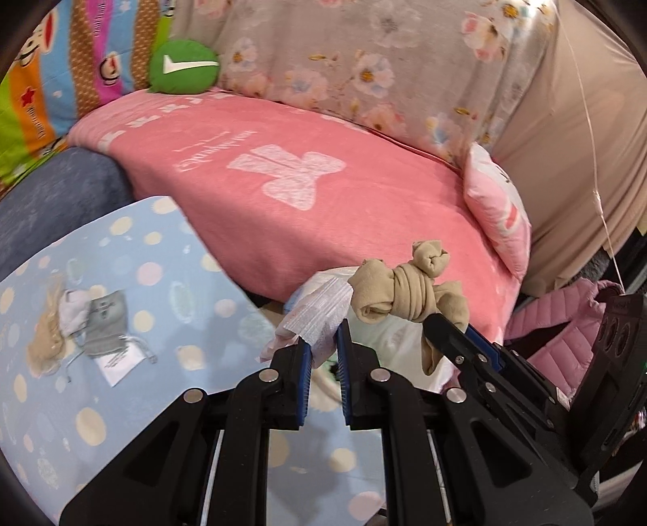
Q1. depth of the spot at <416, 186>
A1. 665 millimetres

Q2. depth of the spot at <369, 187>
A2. 589 millimetres

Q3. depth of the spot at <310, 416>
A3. 268 millimetres

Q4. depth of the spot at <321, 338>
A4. 111 millimetres

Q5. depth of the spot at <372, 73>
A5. 709 millimetres

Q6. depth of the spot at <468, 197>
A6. 571 millimetres

